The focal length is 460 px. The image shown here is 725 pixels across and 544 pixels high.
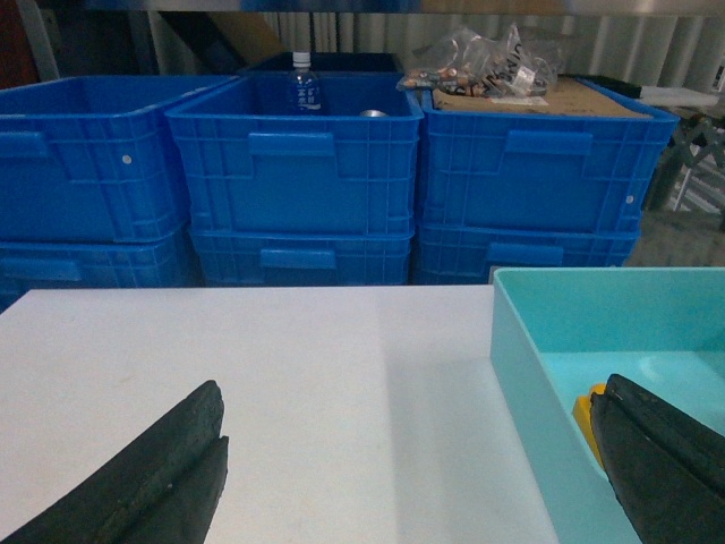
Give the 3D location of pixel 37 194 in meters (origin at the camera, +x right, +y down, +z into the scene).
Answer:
(-0.413, -0.110, 0.561)

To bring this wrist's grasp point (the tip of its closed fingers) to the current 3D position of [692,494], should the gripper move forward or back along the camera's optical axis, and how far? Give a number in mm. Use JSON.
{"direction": "back", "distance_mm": 24}

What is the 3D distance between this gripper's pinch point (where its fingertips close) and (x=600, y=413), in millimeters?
43

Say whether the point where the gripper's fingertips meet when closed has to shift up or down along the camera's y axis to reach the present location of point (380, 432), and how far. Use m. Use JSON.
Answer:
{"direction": "down", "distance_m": 0.107}

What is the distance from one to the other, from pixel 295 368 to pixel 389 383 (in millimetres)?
98

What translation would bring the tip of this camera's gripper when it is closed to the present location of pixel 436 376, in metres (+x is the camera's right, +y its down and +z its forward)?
(0.054, 0.071, 0.359)

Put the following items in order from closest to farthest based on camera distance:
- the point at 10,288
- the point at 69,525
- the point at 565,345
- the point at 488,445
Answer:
1. the point at 69,525
2. the point at 488,445
3. the point at 565,345
4. the point at 10,288

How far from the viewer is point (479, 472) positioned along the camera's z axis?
1.191 ft

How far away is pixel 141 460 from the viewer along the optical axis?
7.4 cm

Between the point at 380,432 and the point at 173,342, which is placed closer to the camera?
the point at 380,432

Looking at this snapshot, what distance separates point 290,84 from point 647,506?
886 millimetres

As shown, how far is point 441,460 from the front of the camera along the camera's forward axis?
0.373 meters

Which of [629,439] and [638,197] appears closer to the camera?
[629,439]

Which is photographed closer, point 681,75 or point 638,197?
point 638,197

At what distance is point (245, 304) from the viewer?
0.573 metres

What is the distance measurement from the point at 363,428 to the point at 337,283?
296 mm

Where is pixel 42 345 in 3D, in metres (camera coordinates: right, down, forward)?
(-0.365, 0.068, 0.502)

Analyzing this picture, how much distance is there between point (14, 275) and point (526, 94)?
81.2 centimetres

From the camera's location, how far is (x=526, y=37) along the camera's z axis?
822mm

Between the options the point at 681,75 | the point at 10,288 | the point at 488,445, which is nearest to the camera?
the point at 488,445

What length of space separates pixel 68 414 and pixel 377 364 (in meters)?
0.292

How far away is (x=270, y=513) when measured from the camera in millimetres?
331

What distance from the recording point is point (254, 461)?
371 millimetres

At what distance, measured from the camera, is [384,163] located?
0.578 metres

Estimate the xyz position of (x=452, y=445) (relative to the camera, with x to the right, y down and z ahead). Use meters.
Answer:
(0.066, 0.137, 0.385)

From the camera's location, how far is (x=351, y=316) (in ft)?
1.810

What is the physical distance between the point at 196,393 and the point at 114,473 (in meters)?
0.022
